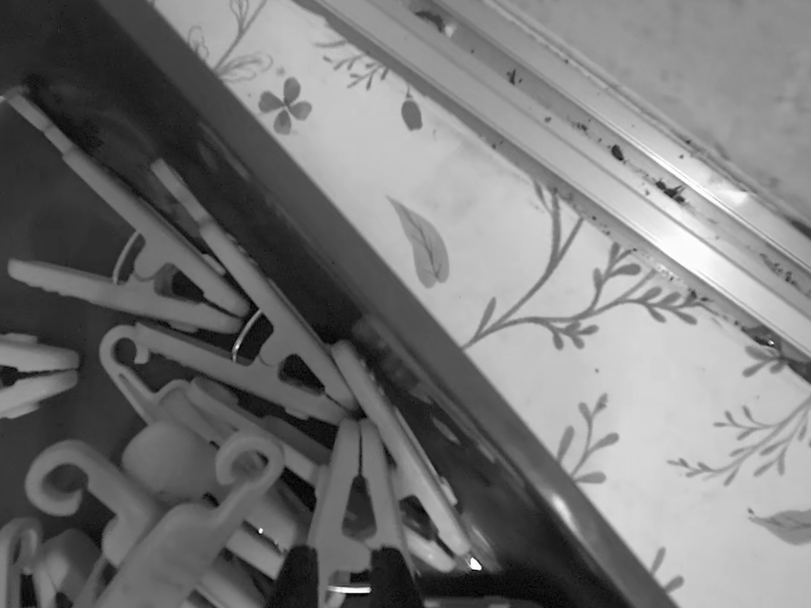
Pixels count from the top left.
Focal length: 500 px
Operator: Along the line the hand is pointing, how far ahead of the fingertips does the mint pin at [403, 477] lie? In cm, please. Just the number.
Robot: 2.9
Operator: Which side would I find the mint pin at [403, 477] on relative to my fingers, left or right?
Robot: right
